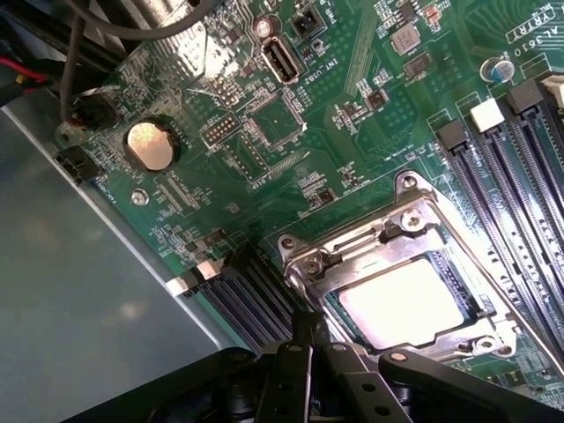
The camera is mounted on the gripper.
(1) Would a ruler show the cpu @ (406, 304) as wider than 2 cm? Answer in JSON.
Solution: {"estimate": true}
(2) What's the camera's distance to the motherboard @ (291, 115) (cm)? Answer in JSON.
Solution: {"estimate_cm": 12.9}
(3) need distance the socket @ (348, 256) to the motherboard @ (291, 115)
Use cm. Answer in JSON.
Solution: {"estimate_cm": 6.1}
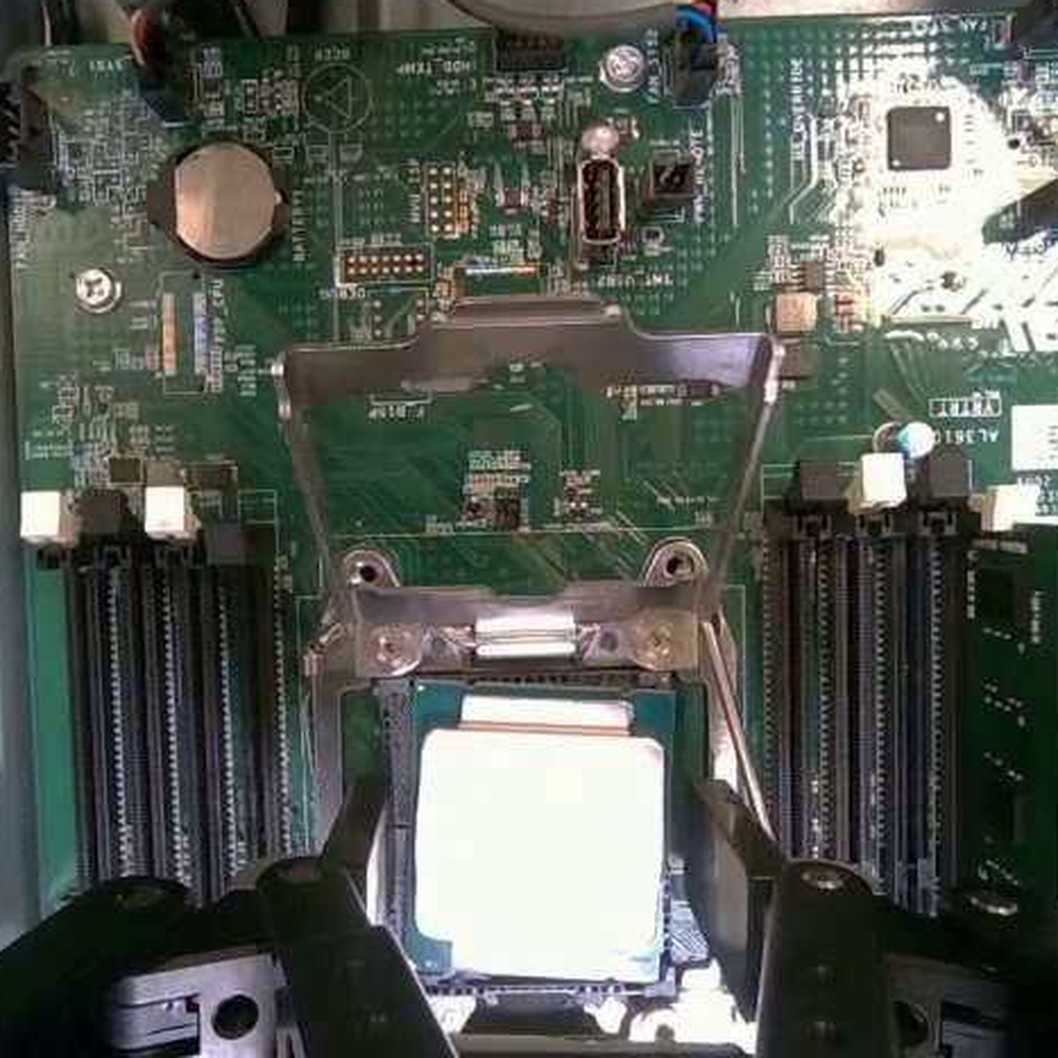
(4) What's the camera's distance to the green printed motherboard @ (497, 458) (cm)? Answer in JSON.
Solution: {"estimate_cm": 16.2}
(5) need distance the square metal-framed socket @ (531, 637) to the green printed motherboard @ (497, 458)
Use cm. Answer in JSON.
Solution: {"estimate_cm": 3.3}
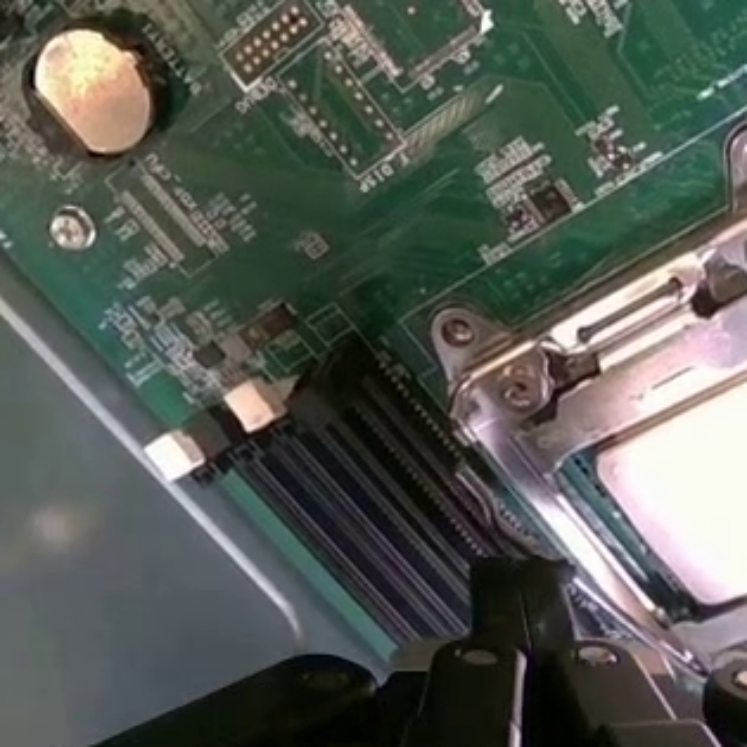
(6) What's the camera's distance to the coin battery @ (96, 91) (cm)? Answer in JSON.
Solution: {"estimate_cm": 14.8}
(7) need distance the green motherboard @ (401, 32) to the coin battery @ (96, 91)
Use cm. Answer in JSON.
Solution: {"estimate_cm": 5.0}
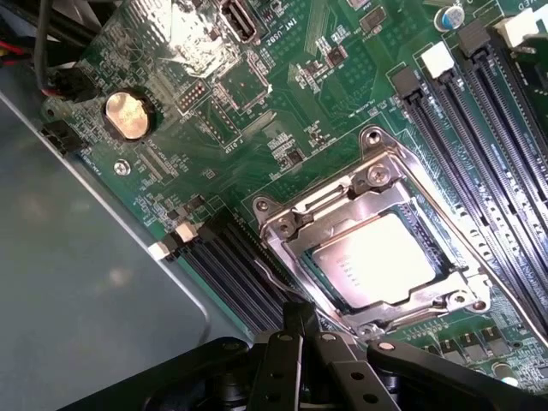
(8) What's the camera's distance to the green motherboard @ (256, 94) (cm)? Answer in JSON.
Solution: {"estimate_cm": 13.4}
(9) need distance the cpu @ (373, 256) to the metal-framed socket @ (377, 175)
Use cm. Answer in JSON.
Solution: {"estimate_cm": 3.7}
